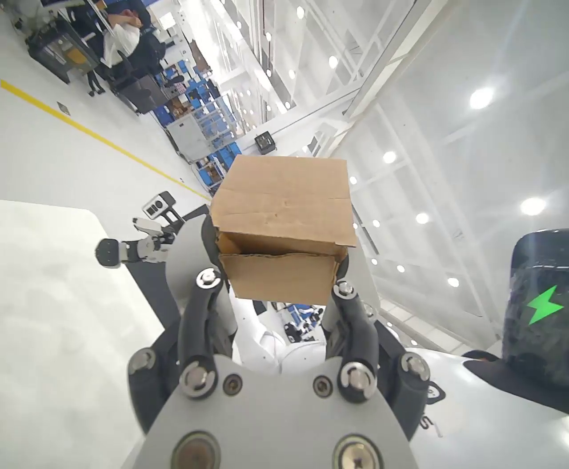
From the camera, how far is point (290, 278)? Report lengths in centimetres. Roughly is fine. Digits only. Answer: 13
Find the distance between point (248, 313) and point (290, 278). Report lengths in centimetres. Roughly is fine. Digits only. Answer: 47
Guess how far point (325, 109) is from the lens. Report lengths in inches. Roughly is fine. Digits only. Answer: 243
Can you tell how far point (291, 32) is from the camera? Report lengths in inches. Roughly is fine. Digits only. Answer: 235
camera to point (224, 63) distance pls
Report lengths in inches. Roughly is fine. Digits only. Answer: 268
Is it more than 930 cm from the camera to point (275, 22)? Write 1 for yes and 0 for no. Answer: 0
